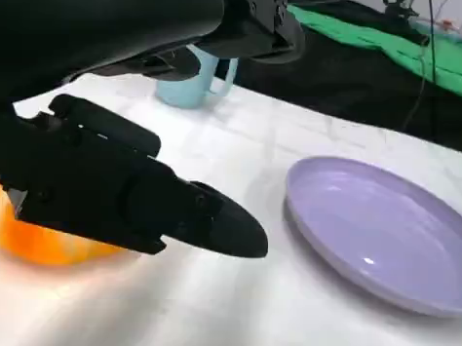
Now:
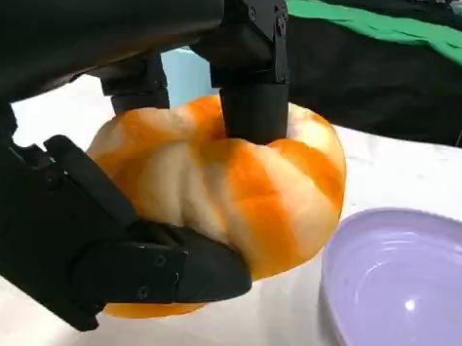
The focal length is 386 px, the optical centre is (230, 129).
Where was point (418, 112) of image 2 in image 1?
[371, 106]
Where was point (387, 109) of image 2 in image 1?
[345, 102]
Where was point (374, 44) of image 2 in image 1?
[338, 46]
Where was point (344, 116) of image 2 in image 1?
[310, 106]
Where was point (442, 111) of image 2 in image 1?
[390, 106]
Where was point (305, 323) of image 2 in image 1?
[273, 216]
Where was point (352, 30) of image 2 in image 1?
[320, 34]
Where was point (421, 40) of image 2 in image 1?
[376, 46]
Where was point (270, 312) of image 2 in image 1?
[250, 208]
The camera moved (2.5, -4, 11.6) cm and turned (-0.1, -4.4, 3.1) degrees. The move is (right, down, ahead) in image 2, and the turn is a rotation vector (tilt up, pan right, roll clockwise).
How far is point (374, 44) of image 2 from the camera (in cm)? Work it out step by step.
Match in image 1: (338, 46)
Lens distortion: small
Without the rotation = (338, 46) rotated by (0.1, 4.4, -3.1) degrees = (366, 37)
Shift in x = 366 − 374 = -8 px, too small to triangulate
Depth ≈ 69.4 cm
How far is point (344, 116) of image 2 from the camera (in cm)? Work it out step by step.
Match in image 1: (310, 106)
Lens distortion: small
Without the rotation = (310, 106) rotated by (0.1, 4.4, -3.1) degrees = (340, 100)
Shift in y = 100 − 116 = -16 px
Pixels from centre = 100 − 129 = -29 px
Depth = (focal length × move down − pixels from centre × move ahead) ÷ shift = (386 × (-4) − (-29) × 11.6) ÷ (-16) = (-1544 − (-336.4)) ÷ (-16) = -1207.6 ÷ (-16) = 75.5 cm
